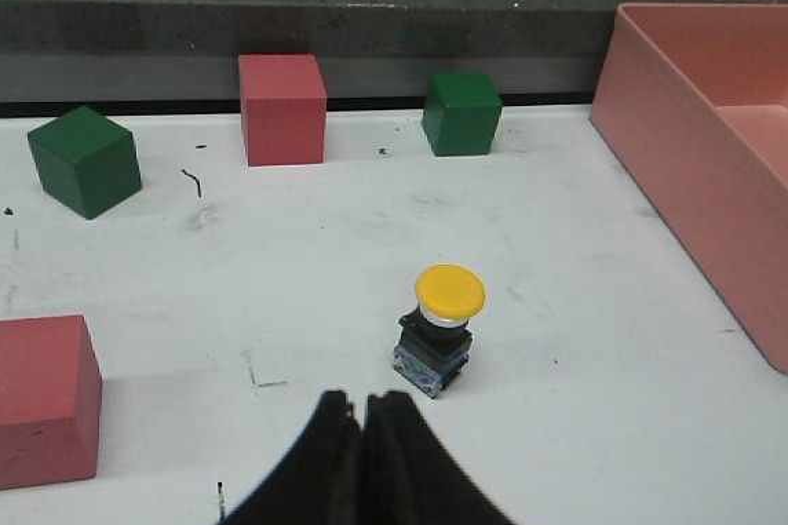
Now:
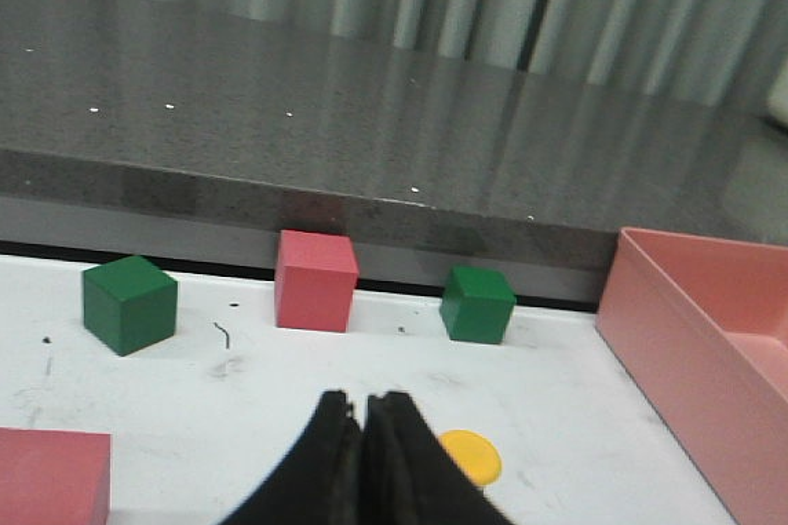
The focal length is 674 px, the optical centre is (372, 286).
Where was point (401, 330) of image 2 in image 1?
[382, 151]
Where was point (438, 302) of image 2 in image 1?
[420, 114]
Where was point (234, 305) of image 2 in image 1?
[201, 146]
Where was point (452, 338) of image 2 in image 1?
[437, 154]
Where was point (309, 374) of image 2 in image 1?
[288, 213]
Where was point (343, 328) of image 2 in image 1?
[320, 159]
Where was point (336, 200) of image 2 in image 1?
[292, 12]
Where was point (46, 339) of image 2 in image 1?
[7, 211]
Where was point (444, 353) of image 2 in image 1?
[429, 172]
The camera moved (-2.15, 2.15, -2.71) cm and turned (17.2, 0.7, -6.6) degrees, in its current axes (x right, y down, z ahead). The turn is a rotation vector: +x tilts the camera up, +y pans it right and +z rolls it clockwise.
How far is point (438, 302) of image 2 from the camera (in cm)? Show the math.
Same point in image 1: (420, 114)
Lens distortion: small
Corrected for the turn = (420, 114) rotated by (-17.2, -0.7, 6.6) degrees = (418, 326)
Parallax in y = 326 - 302 = 24 px
Pixels from centre = 326 - 286 = 40 px
Depth = (focal length × move down - pixels from centre × move ahead) / parallax = (674 × 2.15 - 40 × (-2.71)) / 24 = (1449.1 - (-108.4)) / 24 = 1557.5 / 24 = 64.9 cm
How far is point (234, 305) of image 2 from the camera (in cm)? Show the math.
Same point in image 1: (201, 146)
Lens distortion: small
Corrected for the turn = (201, 146) rotated by (-17.2, -0.7, 6.6) degrees = (201, 331)
Parallax in x = 201 - 234 = -33 px
Pixels from centre = 201 - 372 = -171 px
Depth = (focal length × move right - pixels from centre × move ahead) / parallax = (674 × (-2.15) - (-171) × (-2.71)) / (-33) = (-1449.1 - 463.41) / (-33) = -1912.51 / (-33) = 58.0 cm
